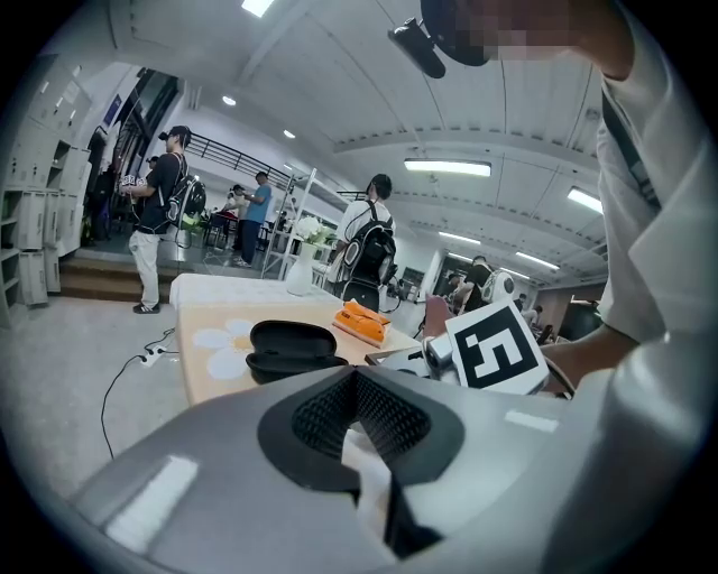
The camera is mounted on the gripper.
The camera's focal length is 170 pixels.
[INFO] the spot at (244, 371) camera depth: 21.6 cm.
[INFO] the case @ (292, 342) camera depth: 31.4 cm.
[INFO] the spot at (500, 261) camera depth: 417.9 cm.
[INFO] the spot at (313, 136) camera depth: 228.5 cm.
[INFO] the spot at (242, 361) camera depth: 23.4 cm.
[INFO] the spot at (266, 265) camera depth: 255.2 cm.
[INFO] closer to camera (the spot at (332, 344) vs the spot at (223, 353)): The spot at (223, 353).
